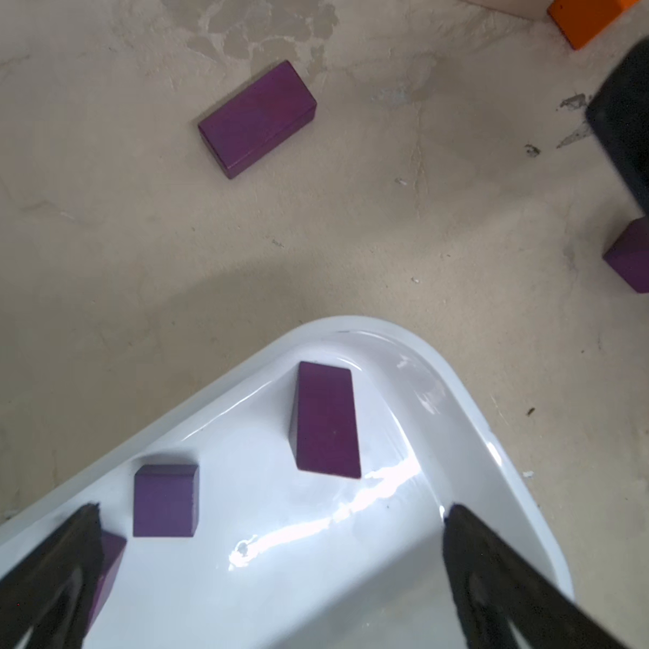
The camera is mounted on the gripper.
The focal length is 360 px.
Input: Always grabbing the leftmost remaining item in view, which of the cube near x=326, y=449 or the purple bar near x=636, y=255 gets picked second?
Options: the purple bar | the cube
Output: the purple bar
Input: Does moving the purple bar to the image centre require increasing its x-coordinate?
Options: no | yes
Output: no
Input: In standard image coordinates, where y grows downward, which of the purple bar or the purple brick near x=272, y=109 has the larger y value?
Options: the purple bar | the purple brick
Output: the purple bar
